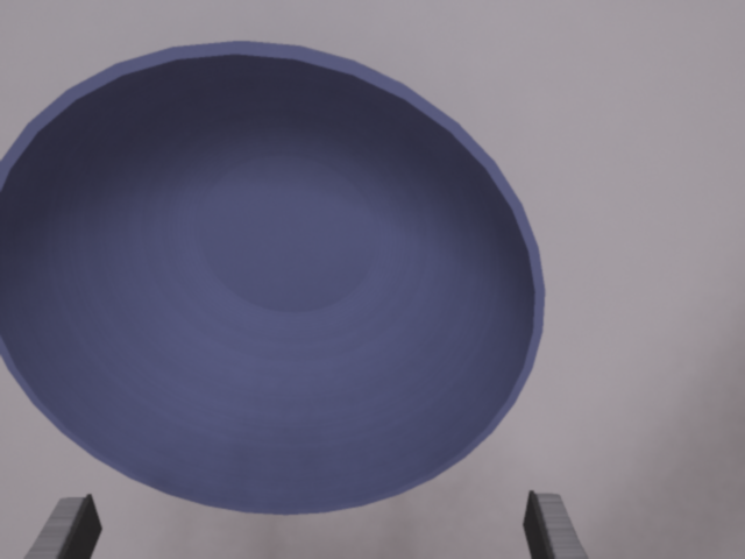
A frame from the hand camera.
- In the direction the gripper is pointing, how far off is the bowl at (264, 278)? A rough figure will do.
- 13 centimetres.
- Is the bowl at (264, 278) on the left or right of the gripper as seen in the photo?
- Left.
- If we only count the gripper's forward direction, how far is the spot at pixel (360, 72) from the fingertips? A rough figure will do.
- 7 centimetres.
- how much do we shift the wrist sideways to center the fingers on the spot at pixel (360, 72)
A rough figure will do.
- 1 centimetre right.
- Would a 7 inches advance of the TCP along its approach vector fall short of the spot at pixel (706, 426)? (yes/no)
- No.
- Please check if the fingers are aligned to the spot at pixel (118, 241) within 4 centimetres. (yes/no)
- No.
